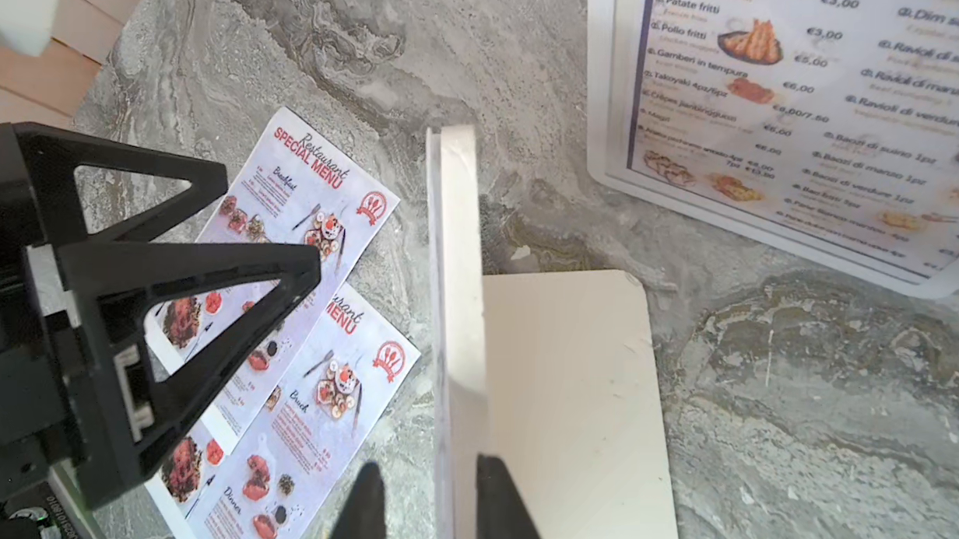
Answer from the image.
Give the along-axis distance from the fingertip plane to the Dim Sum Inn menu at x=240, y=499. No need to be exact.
17 cm
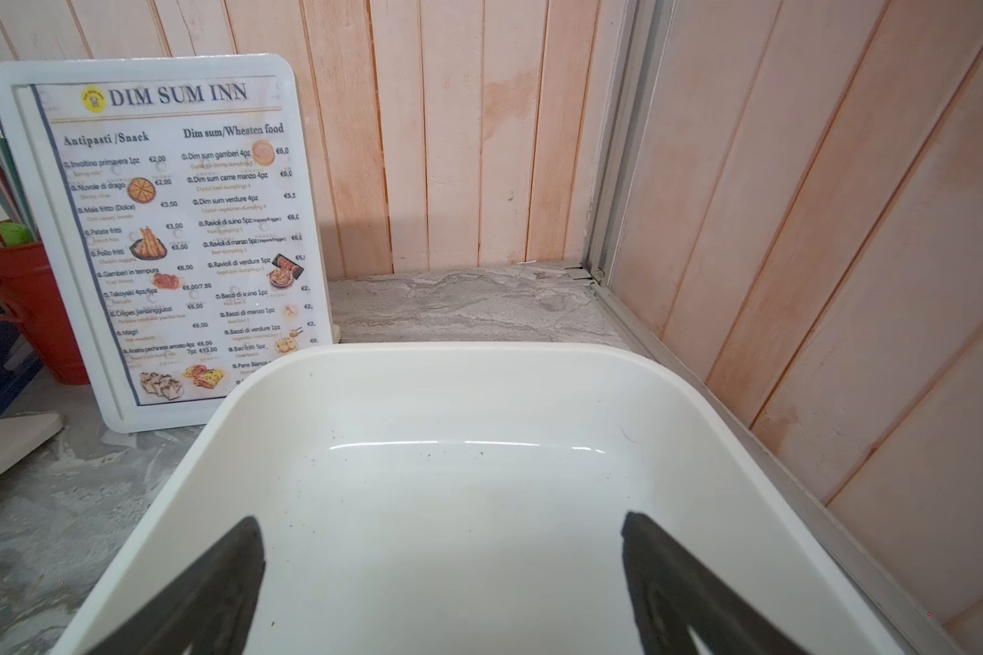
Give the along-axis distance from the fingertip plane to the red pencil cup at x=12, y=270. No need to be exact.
19 cm
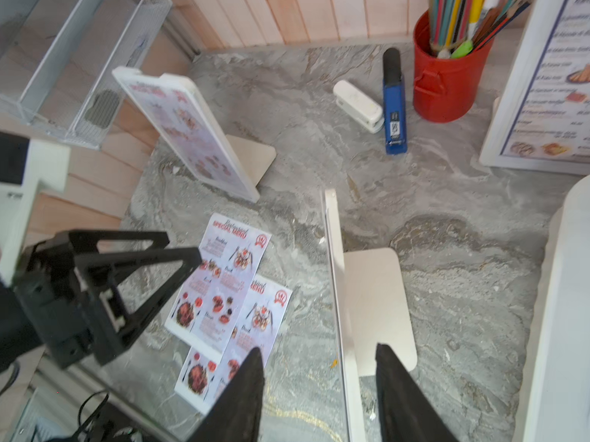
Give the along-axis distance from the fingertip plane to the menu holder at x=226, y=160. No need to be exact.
32 cm
